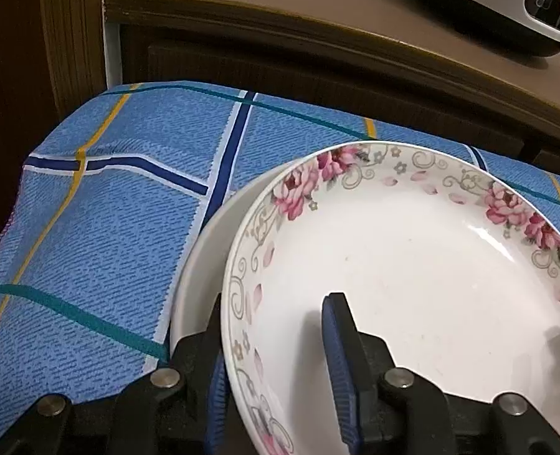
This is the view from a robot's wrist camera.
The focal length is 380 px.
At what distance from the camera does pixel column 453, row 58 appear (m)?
0.241m
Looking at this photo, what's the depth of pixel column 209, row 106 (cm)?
21.4cm
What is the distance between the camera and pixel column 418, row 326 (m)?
0.144m
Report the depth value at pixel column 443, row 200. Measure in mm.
179mm
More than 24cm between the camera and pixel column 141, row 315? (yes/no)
no
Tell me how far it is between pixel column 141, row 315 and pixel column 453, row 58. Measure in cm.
26.2cm
